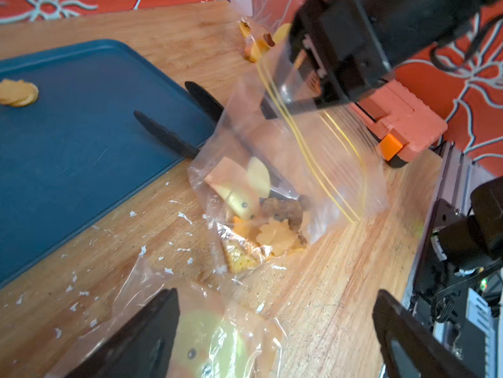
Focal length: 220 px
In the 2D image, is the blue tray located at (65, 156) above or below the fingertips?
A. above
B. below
A
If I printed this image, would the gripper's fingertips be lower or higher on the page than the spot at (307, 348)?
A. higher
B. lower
A
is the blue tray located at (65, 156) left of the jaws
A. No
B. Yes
B
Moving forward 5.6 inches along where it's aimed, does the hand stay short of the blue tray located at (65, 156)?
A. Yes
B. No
A
